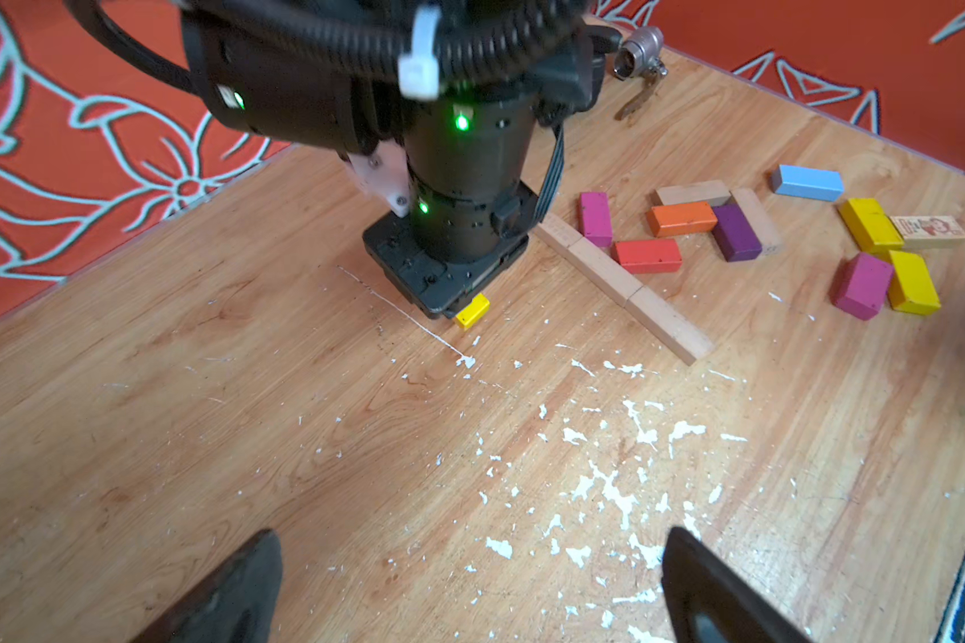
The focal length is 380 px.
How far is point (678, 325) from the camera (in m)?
0.341
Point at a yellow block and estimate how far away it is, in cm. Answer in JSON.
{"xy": [872, 229], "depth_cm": 38.4}
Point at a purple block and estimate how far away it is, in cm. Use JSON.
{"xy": [595, 217], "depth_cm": 40.4}
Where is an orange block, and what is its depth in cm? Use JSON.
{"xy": [674, 219], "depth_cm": 40.0}
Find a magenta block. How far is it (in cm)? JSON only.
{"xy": [868, 274], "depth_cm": 35.8}
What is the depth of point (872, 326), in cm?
35.0
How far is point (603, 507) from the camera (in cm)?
28.7
